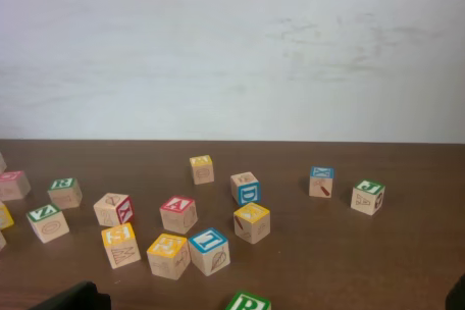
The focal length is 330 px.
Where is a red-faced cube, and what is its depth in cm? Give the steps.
Position in the image: (177, 209)
Edges: (162, 217), (195, 211)
Span in the image = sqrt((195 - 162)^2 + (217 - 211)^2) = 34 px
True span ≈ 3.9 cm
Distance = focal length * true span / span in the image = 330 * 3.9 / 34 = 37.9 cm
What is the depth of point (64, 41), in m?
0.575
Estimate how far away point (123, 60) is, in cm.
58.3
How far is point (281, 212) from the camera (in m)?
0.427
